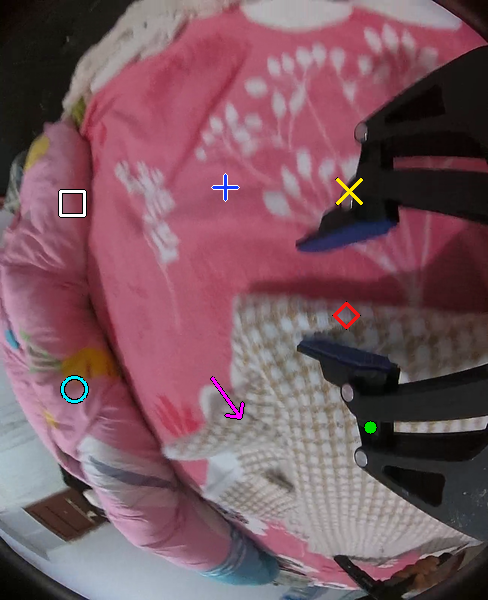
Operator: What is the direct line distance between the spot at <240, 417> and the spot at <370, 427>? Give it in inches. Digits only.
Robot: 4.1
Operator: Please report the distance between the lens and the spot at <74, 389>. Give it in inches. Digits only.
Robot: 11.2
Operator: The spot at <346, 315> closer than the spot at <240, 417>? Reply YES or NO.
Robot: YES
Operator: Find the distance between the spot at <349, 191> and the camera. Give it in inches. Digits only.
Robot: 2.9
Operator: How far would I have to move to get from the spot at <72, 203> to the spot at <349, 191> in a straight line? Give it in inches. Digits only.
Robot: 15.6
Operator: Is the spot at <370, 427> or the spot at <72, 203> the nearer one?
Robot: spot at <370, 427>
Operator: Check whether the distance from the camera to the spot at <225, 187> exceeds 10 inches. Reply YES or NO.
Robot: NO
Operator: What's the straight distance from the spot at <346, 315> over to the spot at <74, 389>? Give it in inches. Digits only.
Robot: 16.0
